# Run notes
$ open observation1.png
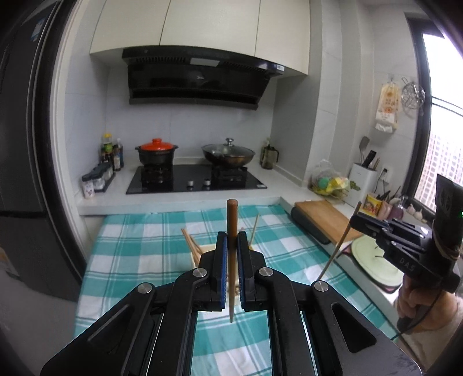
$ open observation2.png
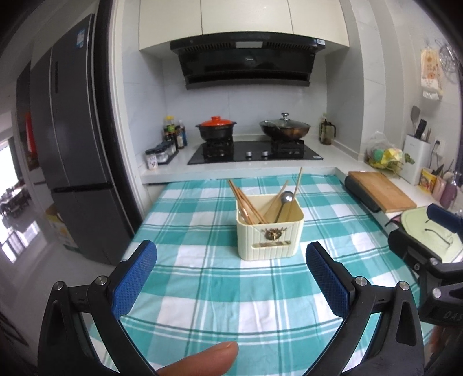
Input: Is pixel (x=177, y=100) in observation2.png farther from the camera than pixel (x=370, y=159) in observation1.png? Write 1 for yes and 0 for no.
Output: 1
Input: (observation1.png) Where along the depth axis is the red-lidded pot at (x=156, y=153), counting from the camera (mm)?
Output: 848 millimetres
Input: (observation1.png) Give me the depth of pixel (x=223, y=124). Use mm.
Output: 1238 millimetres
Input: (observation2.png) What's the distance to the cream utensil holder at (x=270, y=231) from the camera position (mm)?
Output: 383 millimetres
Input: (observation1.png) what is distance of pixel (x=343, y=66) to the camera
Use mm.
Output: 763 millimetres
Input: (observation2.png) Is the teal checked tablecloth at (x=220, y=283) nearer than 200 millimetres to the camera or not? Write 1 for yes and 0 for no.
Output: 0
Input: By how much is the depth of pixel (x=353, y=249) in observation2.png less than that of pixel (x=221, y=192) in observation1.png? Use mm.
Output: 475 millimetres
